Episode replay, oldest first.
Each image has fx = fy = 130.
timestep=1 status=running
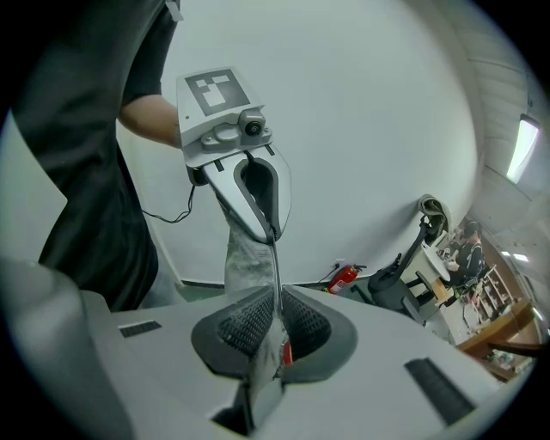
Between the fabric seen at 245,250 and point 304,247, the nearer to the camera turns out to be the fabric seen at 245,250.
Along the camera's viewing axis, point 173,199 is 51.2cm out.
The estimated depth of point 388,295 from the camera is 80.1cm.
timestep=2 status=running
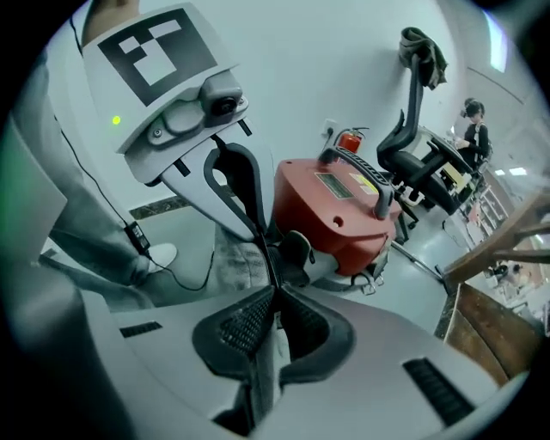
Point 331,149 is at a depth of 18.7cm.
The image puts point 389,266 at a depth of 61.8cm.
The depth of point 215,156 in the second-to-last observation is 11.9cm.
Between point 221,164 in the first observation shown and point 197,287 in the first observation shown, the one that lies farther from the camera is point 197,287 in the first observation shown.
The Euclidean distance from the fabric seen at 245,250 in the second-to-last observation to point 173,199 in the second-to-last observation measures 60.5cm.
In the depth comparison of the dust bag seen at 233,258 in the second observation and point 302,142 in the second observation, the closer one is the dust bag seen at 233,258 in the second observation.
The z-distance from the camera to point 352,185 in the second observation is 18.7cm.
